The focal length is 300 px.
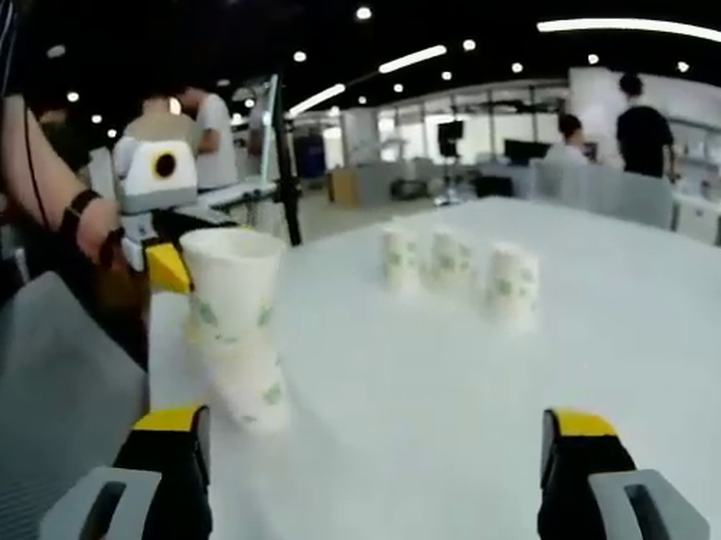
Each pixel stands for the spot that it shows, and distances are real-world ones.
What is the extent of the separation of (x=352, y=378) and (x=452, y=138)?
4812 millimetres

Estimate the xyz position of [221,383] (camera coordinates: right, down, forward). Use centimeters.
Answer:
(-9.7, 7.8, 18.7)

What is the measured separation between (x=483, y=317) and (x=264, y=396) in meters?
0.26

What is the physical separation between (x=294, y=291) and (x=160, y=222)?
248 millimetres

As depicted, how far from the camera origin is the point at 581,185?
0.86 meters

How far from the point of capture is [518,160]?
14.257ft

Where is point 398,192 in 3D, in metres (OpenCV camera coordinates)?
(0.696, -1.435, 5.473)

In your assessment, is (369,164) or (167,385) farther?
(369,164)

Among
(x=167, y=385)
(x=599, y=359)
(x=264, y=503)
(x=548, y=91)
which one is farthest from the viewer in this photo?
(x=548, y=91)

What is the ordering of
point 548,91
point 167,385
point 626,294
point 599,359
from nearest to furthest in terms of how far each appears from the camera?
1. point 599,359
2. point 167,385
3. point 626,294
4. point 548,91

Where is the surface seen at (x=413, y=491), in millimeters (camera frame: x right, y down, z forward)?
(31, 138, 151)

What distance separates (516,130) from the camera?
4628 millimetres

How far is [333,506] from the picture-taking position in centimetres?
14.6

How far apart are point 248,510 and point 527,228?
775 millimetres

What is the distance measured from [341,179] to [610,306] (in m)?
5.40

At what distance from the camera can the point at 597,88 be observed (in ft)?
9.72

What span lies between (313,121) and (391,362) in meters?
5.98

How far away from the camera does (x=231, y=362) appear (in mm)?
180

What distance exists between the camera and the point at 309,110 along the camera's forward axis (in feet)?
17.70

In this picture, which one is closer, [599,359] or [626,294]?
[599,359]

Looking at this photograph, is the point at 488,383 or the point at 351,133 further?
the point at 351,133

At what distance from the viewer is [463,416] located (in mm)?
205

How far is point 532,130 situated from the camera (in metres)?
4.46
